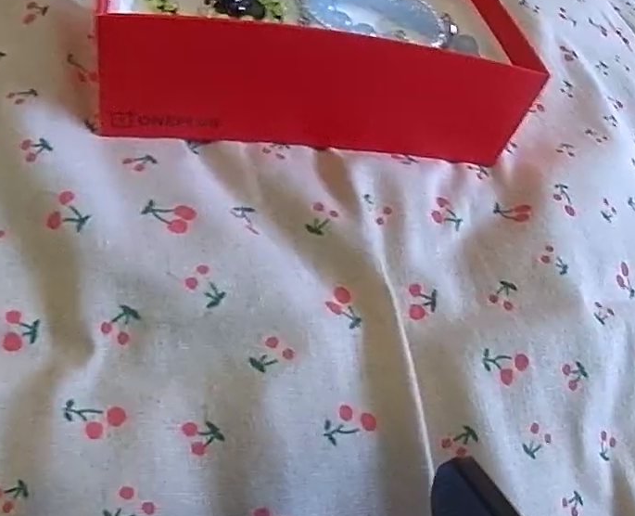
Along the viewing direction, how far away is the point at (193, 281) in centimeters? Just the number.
18.4
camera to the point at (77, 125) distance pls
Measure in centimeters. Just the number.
20.1
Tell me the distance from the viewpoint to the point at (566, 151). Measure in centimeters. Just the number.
27.2
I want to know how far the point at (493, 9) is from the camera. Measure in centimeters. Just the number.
24.8
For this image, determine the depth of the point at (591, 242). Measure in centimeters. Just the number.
24.1
